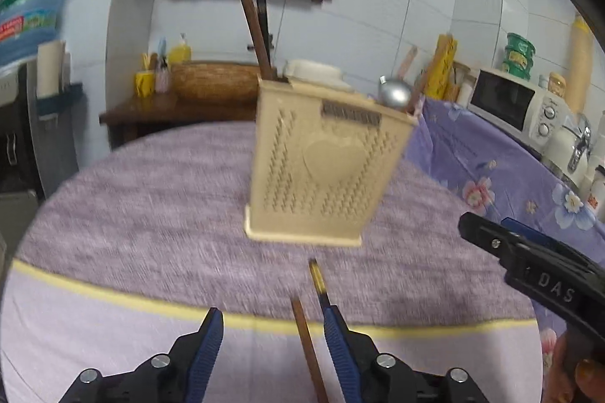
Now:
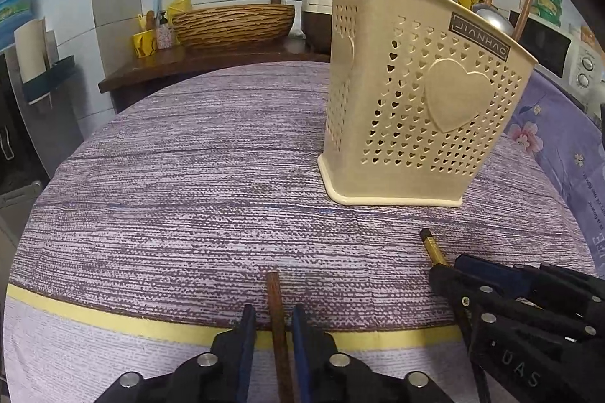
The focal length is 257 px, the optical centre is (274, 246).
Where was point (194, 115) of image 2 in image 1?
[169, 164]
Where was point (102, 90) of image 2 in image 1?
[101, 122]
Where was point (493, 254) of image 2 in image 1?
[380, 281]
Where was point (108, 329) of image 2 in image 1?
[87, 295]
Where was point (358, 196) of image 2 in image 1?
[267, 234]
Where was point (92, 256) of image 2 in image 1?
[83, 250]
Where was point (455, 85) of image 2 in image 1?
[330, 153]
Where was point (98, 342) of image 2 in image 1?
[78, 302]
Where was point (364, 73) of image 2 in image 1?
[260, 151]
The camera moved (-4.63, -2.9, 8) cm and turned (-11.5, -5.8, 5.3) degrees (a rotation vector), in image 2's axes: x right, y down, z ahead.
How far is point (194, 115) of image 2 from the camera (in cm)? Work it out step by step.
In image 1: (169, 164)
Lens distortion: too large to triangulate
Estimated depth ≈ 26.4 cm
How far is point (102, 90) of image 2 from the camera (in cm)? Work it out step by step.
In image 1: (101, 122)
Lens distortion: too large to triangulate
Estimated depth ≈ 50.7 cm
